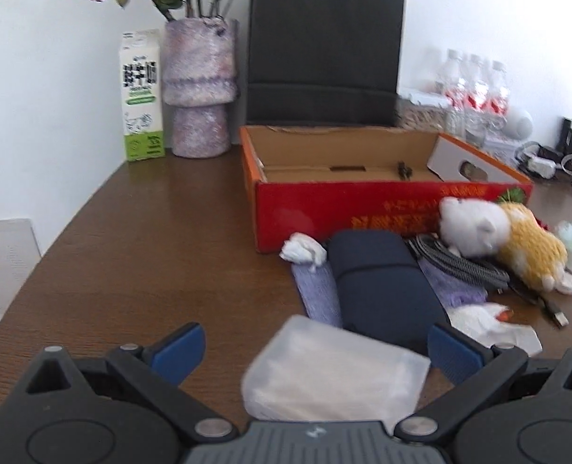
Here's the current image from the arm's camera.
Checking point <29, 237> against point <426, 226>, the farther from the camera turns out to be point <29, 237>.
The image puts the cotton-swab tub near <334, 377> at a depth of 157 mm.
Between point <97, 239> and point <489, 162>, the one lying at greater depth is point <489, 162>.
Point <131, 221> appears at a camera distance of 385 mm.
